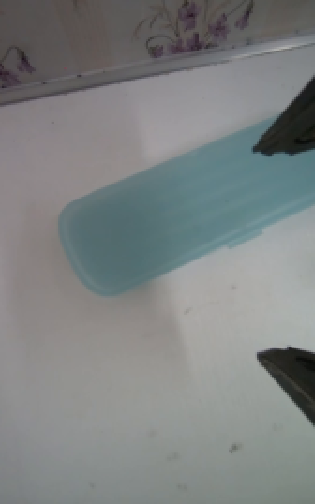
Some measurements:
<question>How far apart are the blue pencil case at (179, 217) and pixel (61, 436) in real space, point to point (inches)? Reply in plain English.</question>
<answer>Pixel (61, 436) lies at a distance from the blue pencil case at (179, 217) of about 6.8 in.</answer>
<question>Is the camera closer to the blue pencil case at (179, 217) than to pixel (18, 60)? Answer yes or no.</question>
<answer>Yes</answer>
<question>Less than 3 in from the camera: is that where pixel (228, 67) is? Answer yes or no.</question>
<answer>No</answer>
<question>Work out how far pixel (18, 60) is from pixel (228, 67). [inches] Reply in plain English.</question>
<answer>Straight-line distance, pixel (18, 60) to pixel (228, 67): 8.3 in.</answer>
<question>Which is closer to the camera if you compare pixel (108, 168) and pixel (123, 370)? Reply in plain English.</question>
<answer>Of pixel (108, 168) and pixel (123, 370), the one in front from the camera's view is pixel (123, 370).</answer>
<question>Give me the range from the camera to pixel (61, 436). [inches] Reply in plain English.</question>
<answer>From where the picture was taken, pixel (61, 436) is about 5.1 in away.</answer>
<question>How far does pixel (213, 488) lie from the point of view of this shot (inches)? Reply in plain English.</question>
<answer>Pixel (213, 488) is at a depth of 4.9 in.</answer>
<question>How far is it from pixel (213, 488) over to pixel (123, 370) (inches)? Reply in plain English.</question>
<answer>Going straight from pixel (213, 488) to pixel (123, 370) covers 3.5 in.</answer>
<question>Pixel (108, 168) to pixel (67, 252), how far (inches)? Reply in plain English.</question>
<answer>The estimated distance from pixel (67, 252) to pixel (108, 168) is 3.1 in.</answer>
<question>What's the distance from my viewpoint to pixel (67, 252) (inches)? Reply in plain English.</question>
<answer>Pixel (67, 252) is at a depth of 6.0 in.</answer>
